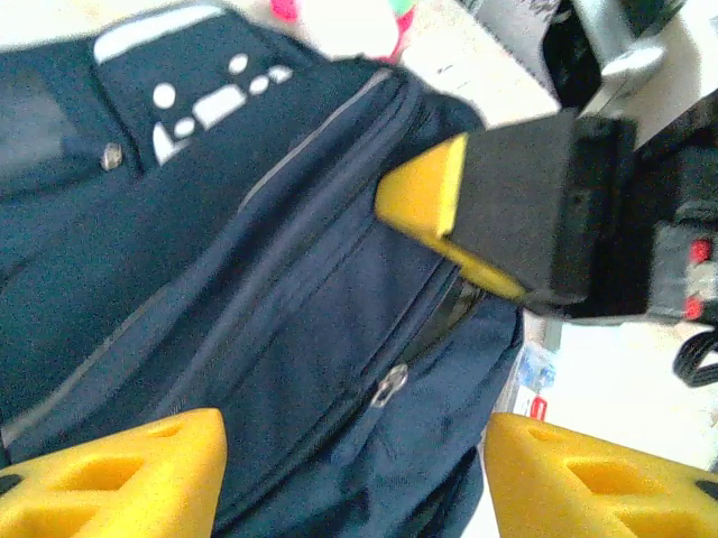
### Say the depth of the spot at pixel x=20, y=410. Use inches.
about 8.3 inches

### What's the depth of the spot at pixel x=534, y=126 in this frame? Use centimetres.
about 14.0 centimetres

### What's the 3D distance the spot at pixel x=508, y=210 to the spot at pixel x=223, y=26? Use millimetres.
about 323 millimetres

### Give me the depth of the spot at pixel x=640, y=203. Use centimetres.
about 12.7 centimetres

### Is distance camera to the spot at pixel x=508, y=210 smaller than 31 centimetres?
yes

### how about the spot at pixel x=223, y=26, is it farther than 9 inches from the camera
yes

